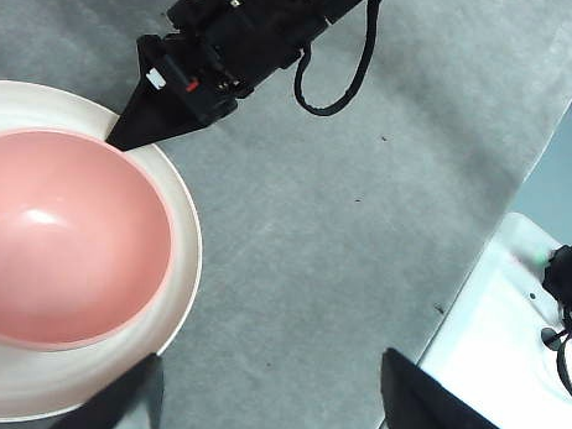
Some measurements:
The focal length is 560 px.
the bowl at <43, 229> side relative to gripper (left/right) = Left.
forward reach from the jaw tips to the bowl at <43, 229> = 8.3 inches.
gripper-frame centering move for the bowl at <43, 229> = Left 5.4 inches, then down 1.7 inches.
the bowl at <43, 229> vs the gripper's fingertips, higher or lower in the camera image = Higher.
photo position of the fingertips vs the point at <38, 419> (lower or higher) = Higher.
